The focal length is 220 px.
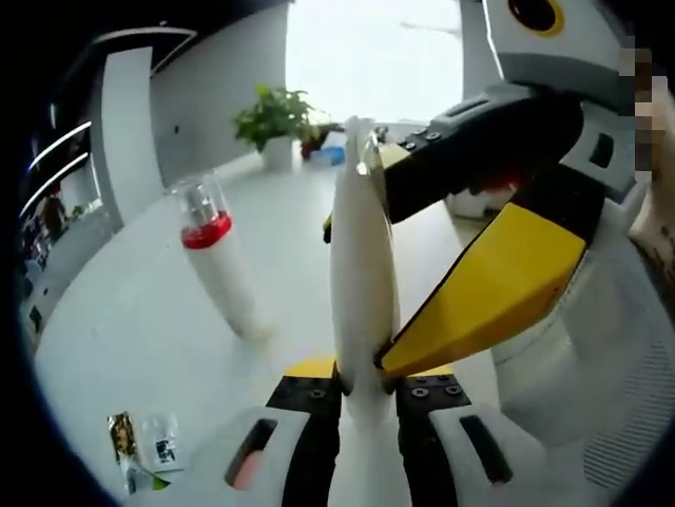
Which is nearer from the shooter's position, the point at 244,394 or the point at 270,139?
the point at 244,394

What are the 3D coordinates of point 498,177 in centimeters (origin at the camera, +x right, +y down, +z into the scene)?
(6.4, -3.8, 8.3)

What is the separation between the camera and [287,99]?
67.6 centimetres

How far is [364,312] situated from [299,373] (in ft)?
0.16

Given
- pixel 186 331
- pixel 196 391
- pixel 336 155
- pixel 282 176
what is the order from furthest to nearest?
pixel 336 155, pixel 282 176, pixel 186 331, pixel 196 391

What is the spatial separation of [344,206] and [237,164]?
1.28 m

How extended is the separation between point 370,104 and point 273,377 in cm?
217.2

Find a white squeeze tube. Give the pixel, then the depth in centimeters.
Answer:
[362,264], 6.6 centimeters

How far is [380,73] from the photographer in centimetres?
149.3

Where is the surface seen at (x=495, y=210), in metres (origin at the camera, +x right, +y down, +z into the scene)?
(1.370, -0.493, 1.905)

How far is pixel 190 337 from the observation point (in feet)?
0.65

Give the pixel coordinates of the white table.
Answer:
(127,317)

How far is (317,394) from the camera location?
2.99 inches

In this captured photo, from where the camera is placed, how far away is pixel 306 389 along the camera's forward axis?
0.08 m

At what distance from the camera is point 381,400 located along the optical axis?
8.8cm

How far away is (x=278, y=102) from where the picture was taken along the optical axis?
66.4 cm

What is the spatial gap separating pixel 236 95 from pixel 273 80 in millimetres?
447

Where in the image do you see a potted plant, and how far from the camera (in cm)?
[274,116], 66.5 cm

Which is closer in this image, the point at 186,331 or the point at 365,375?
the point at 365,375

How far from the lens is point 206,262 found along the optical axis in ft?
0.44
